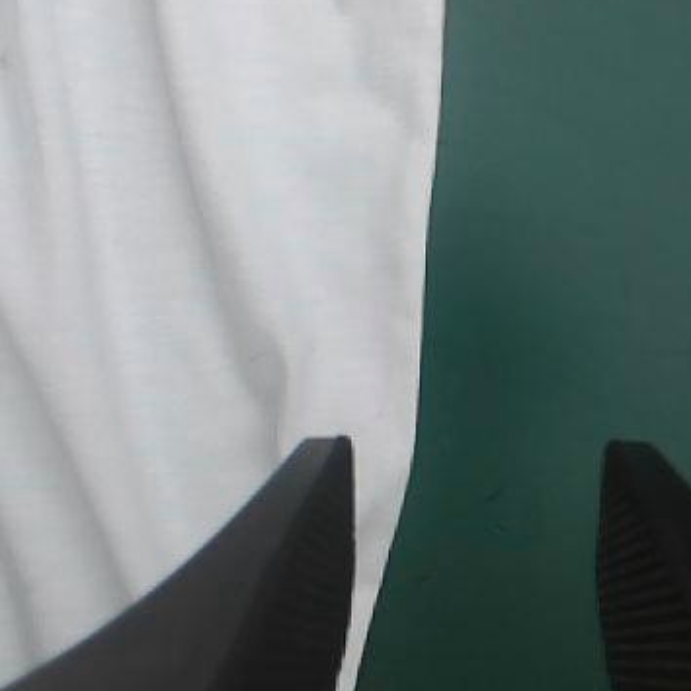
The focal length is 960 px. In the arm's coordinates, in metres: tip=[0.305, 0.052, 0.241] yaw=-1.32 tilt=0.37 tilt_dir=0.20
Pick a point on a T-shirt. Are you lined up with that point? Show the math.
T-shirt: pixel (100, 223)
Going straight down, the gripper lands at: (458, 368)
Offset right in the picture ≈ -0.101 m
Offset up in the picture ≈ 0.040 m
Picture right, in the arm's axes = (cos(yaw), sin(yaw)) = (cos(-1.32), sin(-1.32)) = (0.248, -0.969)
Picture up, in the arm's axes = (-sin(yaw), cos(yaw)) = (0.969, 0.248)
Move = offset right × picture right + offset up × picture up = -0.101 × (0.248, -0.969) + 0.040 × (0.969, 0.248) = (0.014, 0.108) m
Goal = tip + move = (0.305, 0.052) + (0.014, 0.108) = (0.319, 0.160) m
Length of the move = √(0.014² + 0.108²) = 0.109 m
Lined up (within 0.02 m)? 0.109 ≥ 0.02, so no
